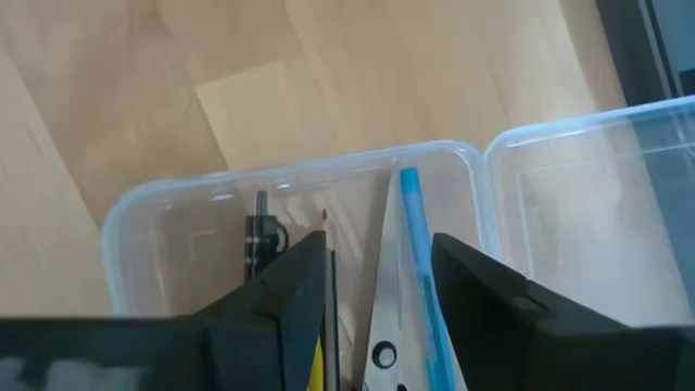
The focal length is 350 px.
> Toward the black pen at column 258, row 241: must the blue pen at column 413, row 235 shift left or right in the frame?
left
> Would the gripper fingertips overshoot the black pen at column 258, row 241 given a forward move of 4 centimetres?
yes
